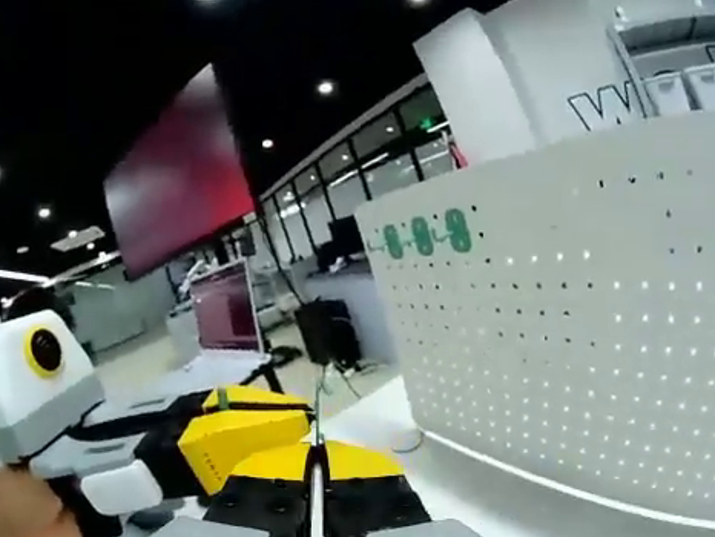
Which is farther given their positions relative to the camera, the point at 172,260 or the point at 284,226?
the point at 284,226

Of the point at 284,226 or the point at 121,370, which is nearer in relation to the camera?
the point at 121,370

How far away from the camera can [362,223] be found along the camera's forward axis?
0.436m

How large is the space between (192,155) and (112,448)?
0.632m

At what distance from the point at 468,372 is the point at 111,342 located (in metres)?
6.257

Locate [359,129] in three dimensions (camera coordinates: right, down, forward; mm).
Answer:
(75, -1990, 4357)

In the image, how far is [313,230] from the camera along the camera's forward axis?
18.474 ft

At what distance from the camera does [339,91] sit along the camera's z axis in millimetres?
3664

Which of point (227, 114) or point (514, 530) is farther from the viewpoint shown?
point (227, 114)

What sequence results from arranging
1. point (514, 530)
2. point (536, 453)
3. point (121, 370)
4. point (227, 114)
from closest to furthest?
point (514, 530), point (536, 453), point (227, 114), point (121, 370)

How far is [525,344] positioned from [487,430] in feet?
0.486

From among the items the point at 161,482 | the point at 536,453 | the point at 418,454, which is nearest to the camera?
the point at 161,482

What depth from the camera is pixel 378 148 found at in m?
4.267

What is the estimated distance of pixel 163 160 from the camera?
0.624m

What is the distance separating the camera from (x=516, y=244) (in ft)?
0.868

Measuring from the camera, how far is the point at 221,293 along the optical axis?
31.24 inches

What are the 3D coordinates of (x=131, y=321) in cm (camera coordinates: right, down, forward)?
(-407.6, 91.1, 478.7)

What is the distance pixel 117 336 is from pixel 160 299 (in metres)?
1.106

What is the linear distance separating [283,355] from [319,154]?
326.7 cm

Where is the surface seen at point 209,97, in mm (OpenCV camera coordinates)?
(-277, -345, 526)

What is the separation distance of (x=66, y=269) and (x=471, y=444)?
21.399ft

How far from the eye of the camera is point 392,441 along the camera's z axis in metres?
0.481

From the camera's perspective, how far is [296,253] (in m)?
5.912
